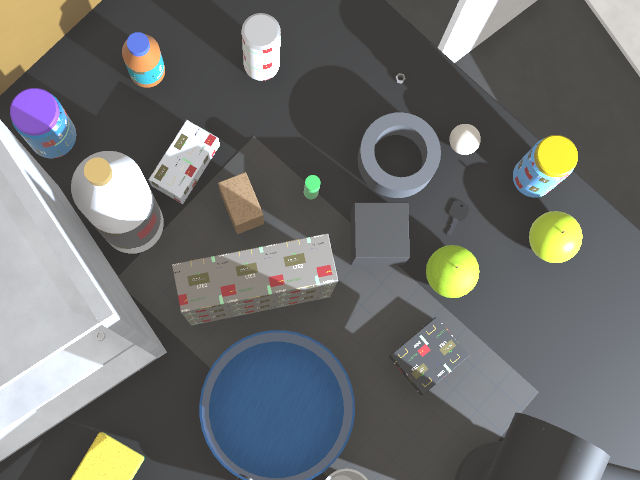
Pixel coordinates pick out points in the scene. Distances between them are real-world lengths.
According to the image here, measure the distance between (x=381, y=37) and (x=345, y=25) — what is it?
5.7 cm

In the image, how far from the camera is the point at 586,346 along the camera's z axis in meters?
1.464

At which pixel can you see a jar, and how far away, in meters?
(43,123), 1.350 meters

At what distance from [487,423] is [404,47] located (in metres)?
0.565

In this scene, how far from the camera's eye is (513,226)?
4.887 feet

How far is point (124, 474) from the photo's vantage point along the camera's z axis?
4.515 feet

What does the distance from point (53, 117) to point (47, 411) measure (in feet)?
1.310

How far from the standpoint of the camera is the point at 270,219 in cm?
147.2

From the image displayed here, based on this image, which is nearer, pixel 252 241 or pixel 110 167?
pixel 110 167

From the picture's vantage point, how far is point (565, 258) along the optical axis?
4.709 ft

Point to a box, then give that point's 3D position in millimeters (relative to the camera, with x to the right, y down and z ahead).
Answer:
(428,356), at (151, 162, 1420)

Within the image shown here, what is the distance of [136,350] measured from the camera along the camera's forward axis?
141.5 cm

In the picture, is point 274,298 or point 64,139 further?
point 64,139

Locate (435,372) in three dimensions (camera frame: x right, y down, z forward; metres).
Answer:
(0.160, 0.184, 1.417)

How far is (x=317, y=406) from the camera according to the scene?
142.4cm

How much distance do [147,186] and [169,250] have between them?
201 mm

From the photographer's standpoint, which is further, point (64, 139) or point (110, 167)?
point (64, 139)

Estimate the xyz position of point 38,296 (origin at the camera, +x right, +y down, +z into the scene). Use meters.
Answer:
(-0.257, 0.052, 0.932)

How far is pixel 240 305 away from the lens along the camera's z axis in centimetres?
132.7
